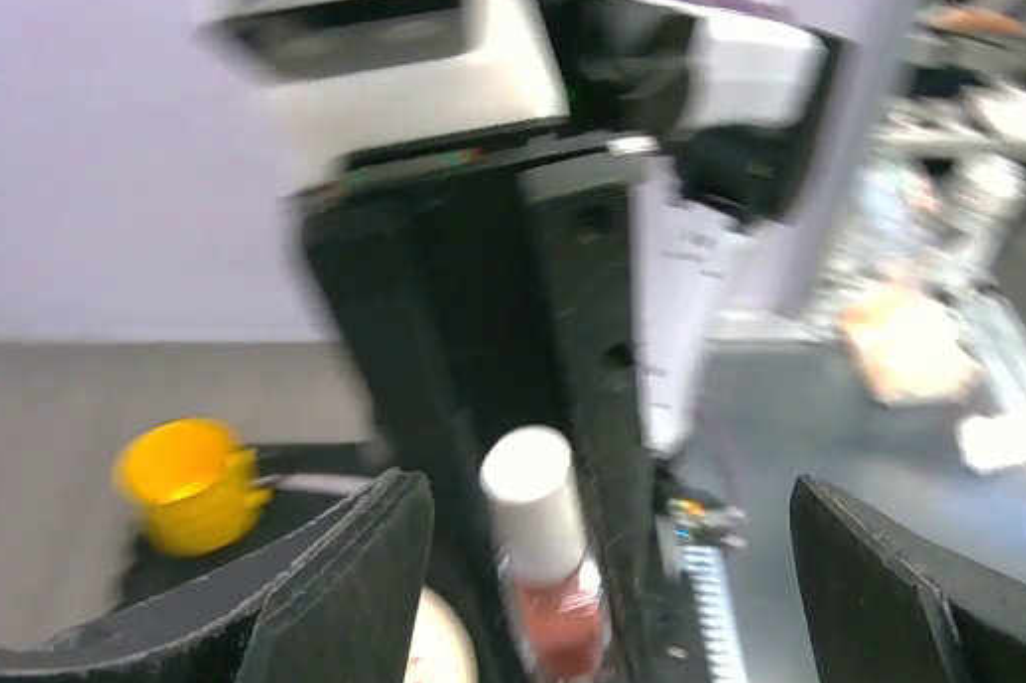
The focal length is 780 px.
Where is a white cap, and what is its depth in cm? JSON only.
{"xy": [526, 475], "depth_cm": 14.5}
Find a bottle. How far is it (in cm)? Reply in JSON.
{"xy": [552, 586], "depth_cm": 16.1}
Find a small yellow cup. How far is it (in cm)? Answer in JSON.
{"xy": [191, 477], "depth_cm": 66.5}
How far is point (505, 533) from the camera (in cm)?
15.2
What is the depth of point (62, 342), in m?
0.826
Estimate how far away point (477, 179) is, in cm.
16.4
